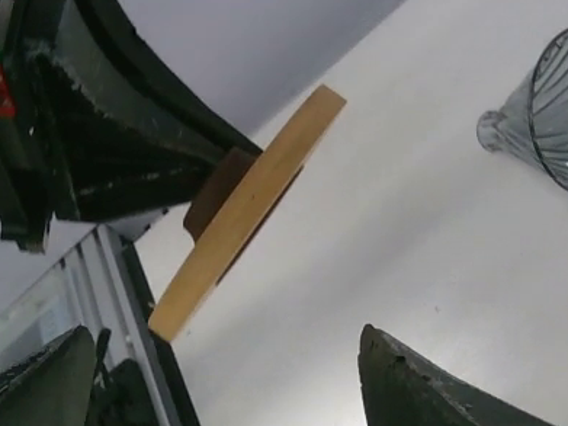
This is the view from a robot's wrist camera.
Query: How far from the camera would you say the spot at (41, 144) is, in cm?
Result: 17.4
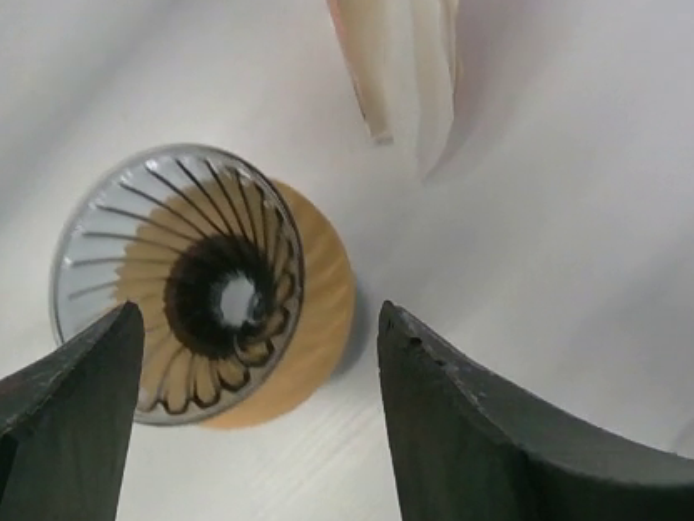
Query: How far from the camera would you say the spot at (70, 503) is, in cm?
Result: 9.3
